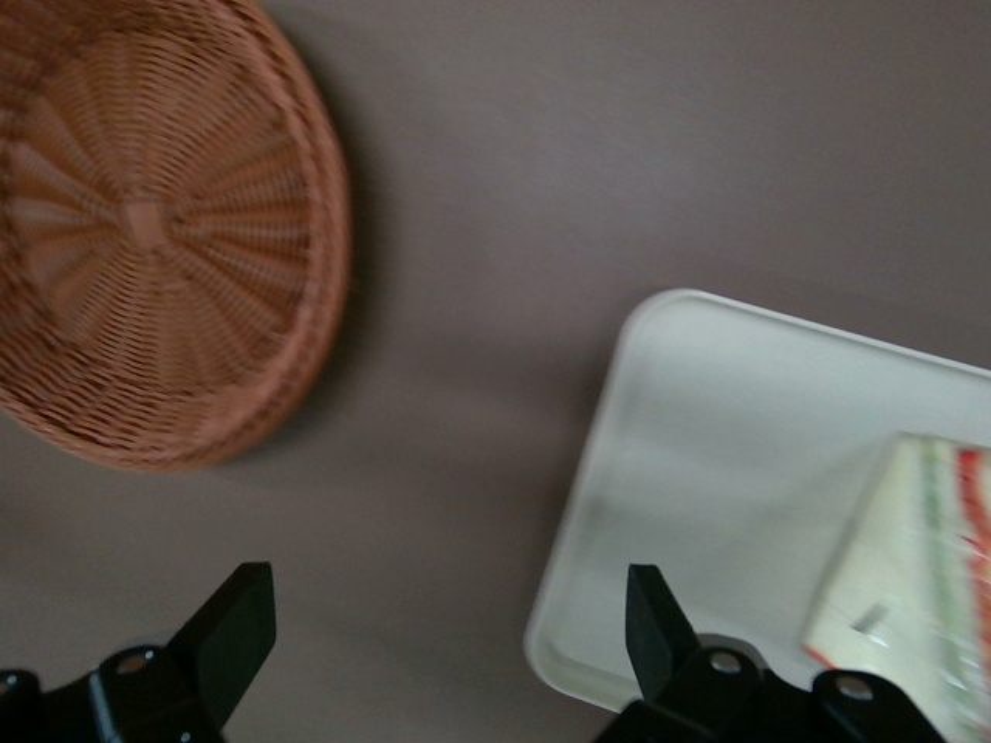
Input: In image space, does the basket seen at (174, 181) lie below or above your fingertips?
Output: Above
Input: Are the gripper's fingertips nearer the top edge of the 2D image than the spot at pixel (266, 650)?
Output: Yes
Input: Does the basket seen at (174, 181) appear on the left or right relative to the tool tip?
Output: Left
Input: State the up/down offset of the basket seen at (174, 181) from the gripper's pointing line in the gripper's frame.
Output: 13.7 cm up
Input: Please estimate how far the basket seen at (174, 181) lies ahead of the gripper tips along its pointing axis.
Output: About 22.6 cm
